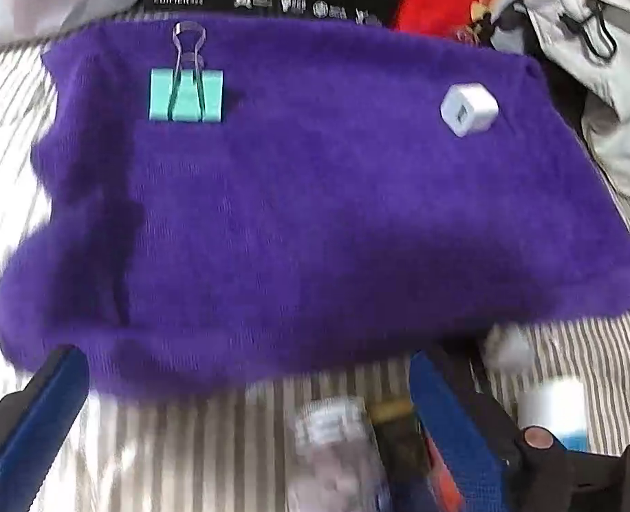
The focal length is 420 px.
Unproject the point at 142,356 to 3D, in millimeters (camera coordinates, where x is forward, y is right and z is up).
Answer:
(129, -56, -34)

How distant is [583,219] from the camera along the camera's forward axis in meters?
0.259

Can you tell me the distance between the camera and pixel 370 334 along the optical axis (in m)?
0.153

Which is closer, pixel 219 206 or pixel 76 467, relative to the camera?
pixel 76 467

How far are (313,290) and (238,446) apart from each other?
0.076 m

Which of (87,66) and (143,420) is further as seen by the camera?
(87,66)

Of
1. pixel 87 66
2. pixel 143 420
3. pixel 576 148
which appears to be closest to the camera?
pixel 143 420

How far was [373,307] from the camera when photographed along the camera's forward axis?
7.63 inches

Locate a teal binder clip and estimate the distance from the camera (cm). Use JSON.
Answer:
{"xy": [187, 91], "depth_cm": 21.5}

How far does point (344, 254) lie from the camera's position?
0.205 m

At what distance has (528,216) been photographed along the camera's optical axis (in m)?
0.254

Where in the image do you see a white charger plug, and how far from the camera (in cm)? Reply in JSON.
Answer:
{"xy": [468, 109], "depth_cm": 26.1}

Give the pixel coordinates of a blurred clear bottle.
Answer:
[342, 500]

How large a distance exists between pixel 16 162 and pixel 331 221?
0.181 m

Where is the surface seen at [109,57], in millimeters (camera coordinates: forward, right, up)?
(206, -118, 117)

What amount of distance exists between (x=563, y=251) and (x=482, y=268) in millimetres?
77

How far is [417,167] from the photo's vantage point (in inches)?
9.81

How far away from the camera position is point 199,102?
0.716ft

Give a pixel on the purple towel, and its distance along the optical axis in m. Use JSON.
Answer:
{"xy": [313, 224], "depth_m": 0.210}

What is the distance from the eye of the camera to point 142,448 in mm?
144

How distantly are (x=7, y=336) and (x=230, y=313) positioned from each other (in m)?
0.092
